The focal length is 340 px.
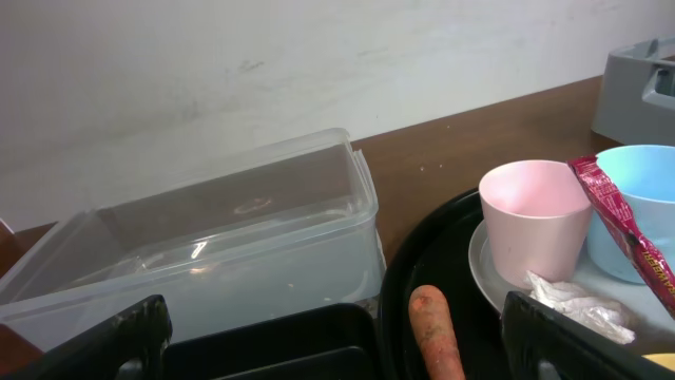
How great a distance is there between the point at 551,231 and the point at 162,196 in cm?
41.4

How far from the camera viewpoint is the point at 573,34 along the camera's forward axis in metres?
0.596

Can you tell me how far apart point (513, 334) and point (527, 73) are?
659 mm

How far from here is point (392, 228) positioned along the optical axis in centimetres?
39.7

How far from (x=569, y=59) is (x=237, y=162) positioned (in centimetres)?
61.3

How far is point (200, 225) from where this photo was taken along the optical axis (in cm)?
45.6

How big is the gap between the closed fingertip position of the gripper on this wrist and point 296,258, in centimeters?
16.8

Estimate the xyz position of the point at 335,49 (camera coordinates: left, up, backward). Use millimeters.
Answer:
(4, 231, -558)

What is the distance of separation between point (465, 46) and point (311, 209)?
0.392 m

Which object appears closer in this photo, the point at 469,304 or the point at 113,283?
the point at 113,283

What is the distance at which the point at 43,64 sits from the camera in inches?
20.44

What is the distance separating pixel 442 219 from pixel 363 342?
0.161 metres

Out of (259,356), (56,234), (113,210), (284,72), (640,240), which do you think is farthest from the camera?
(284,72)

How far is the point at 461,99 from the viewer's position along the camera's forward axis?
0.628 meters

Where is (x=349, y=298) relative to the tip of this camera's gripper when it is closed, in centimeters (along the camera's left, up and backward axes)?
(-1.1, -6.0, -20.5)

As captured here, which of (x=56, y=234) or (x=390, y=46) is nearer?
(x=56, y=234)

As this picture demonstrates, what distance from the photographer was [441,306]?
0.255 metres

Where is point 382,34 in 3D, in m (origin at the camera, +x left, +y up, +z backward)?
(-0.072, 0.255, -0.556)

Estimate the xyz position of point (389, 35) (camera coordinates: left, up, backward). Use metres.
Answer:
(-0.084, 0.254, -0.558)

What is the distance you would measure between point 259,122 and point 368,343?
44.2cm

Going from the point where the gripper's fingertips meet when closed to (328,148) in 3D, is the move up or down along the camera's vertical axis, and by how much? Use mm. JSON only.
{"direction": "up", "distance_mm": 84}

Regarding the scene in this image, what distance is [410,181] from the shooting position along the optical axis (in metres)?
0.476

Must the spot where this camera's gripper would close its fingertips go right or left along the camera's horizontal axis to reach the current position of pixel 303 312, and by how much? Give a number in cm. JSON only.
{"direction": "left", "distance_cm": 2.6}

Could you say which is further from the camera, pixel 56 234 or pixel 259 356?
pixel 56 234

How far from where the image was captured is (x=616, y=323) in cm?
21.3

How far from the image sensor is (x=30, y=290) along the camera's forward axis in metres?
0.295

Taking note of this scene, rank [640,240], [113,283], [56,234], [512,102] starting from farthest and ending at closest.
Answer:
[512,102]
[56,234]
[113,283]
[640,240]
